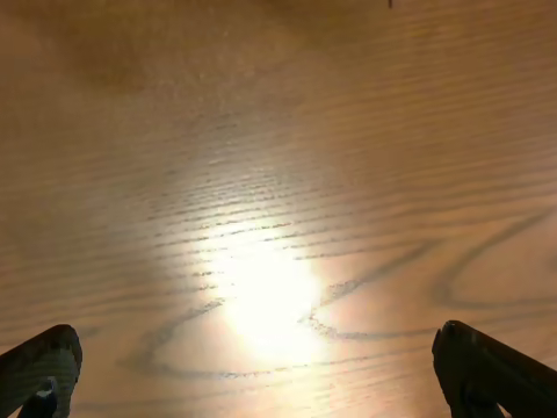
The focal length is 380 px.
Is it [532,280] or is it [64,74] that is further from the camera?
[532,280]

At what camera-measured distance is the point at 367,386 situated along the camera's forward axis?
0.291 metres

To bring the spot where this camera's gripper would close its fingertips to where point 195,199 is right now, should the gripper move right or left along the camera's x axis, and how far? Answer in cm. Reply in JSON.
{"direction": "left", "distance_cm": 4.0}

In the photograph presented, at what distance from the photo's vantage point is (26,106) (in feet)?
0.569

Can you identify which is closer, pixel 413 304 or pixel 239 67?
pixel 239 67

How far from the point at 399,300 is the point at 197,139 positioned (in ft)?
0.577

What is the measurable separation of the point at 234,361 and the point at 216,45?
198 mm

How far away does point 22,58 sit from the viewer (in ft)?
0.545

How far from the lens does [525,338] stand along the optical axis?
0.308 m

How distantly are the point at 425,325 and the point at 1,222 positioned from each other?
0.920 feet

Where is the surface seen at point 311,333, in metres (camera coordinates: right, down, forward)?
(0.022, 0.086, 0.261)

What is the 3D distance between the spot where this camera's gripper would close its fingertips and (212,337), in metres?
0.162

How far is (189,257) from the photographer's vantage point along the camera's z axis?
220 millimetres

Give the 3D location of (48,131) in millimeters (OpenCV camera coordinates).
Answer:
(-114, -38, 180)

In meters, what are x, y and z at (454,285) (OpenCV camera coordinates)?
(0.124, 0.054, 0.272)

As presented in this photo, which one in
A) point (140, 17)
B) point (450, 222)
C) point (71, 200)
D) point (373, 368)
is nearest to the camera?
point (140, 17)

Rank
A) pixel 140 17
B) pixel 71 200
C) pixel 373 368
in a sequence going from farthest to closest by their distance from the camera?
1. pixel 373 368
2. pixel 71 200
3. pixel 140 17

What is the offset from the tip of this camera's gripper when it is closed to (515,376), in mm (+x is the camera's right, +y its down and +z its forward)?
(49, -4, -25)

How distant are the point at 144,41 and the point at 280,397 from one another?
0.250 meters

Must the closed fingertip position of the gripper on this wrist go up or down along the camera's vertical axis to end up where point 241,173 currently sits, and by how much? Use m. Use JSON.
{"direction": "up", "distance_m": 0.054}

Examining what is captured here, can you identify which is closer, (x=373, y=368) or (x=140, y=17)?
(x=140, y=17)

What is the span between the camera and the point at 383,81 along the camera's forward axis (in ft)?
0.681

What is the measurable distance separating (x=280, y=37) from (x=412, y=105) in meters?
0.084

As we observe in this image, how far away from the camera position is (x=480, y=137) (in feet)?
0.765

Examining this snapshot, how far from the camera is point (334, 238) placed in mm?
237

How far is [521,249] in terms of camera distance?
27.3cm

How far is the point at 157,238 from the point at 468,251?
0.674ft
